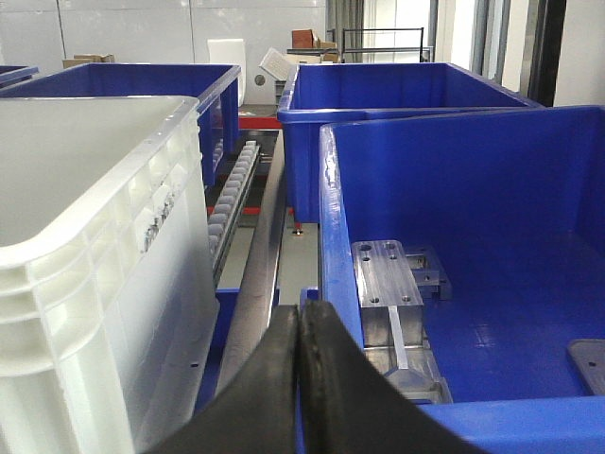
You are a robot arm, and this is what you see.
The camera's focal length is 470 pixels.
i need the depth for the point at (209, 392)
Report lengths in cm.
Around 39.6 centimetres.

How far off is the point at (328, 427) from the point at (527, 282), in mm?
Roughly 547 millimetres in a straight line.

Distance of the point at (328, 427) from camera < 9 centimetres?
Yep.

